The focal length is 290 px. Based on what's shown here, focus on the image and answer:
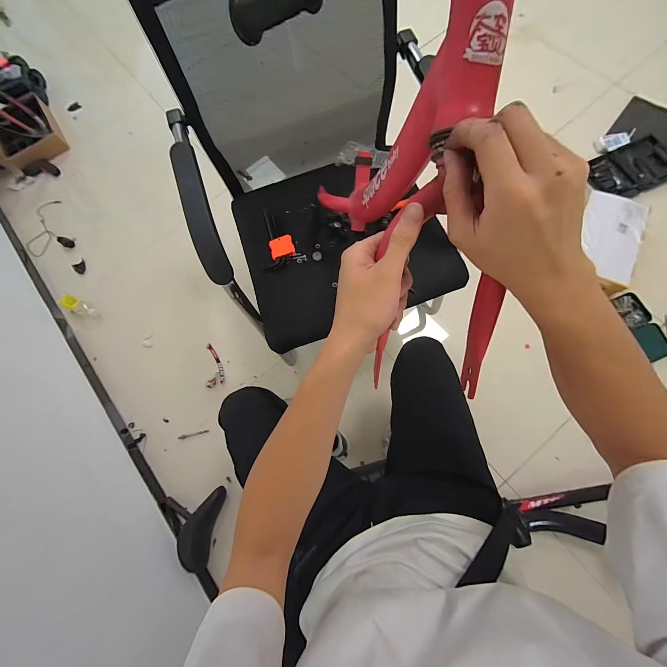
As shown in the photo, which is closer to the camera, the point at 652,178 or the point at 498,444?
the point at 498,444

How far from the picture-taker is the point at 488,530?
437 mm

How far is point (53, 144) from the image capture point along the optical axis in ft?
4.562

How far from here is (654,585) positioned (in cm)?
20.6

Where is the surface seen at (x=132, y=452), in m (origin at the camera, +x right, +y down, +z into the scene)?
(-0.712, 0.424, 1.018)

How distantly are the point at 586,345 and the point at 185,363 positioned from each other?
118.3 cm

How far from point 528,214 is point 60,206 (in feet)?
6.712

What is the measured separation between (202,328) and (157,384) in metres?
0.276

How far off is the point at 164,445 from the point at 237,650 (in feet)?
3.290

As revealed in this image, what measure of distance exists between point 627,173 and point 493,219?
4.992 feet

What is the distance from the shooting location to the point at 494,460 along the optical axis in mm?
959

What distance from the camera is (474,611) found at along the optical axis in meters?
0.285

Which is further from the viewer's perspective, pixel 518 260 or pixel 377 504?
pixel 377 504

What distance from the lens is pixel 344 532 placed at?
468 mm

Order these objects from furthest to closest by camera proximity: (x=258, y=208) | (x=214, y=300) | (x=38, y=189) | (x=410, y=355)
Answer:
(x=38, y=189) > (x=214, y=300) > (x=258, y=208) > (x=410, y=355)

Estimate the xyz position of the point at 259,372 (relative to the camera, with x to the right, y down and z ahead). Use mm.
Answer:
(-287, 150, 1111)

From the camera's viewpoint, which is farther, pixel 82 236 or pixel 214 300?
pixel 82 236

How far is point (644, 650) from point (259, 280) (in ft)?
2.375

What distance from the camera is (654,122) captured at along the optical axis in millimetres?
1173

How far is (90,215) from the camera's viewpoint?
1.405 meters

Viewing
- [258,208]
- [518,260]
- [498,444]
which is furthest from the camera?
[498,444]

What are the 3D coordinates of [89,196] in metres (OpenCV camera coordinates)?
(-1.292, -0.726, 1.518)

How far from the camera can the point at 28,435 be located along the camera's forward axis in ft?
2.242
